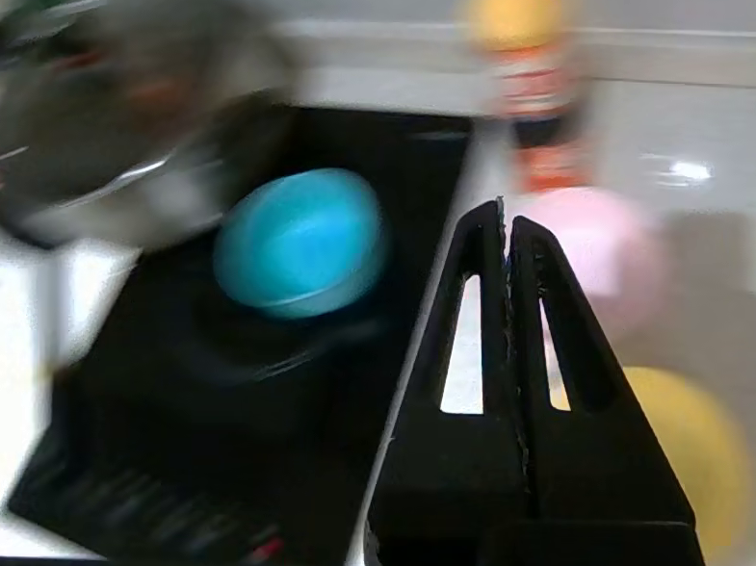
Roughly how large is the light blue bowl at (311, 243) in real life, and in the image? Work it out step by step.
Physical size: about 15.3 cm
Edges: (215, 269), (381, 225)
Size in the image = sqrt((381 - 215)^2 + (269 - 225)^2) = 172 px
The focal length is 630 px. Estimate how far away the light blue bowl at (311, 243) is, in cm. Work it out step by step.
Distance = focal length * physical size / size in the image = 630 * 15.3 / 172 = 56.0 cm
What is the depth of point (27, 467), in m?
0.500
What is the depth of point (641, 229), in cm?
47.3
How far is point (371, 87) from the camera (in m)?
0.618
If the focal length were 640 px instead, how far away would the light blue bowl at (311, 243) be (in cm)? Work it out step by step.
Distance = focal length * physical size / size in the image = 640 * 15.3 / 172 = 56.9 cm
